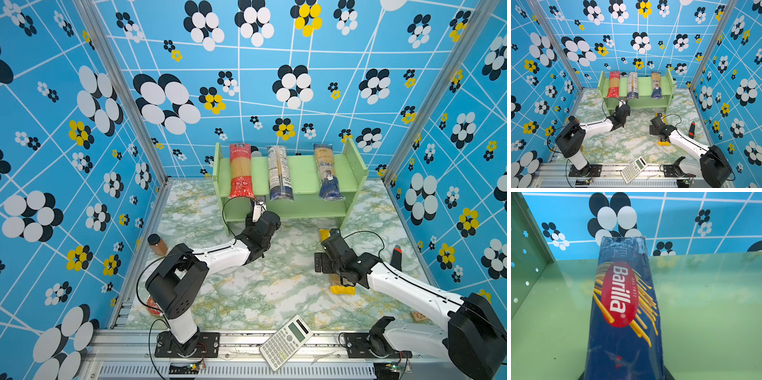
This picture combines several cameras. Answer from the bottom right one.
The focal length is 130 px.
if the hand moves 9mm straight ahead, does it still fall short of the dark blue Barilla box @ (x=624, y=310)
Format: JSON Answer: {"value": true}
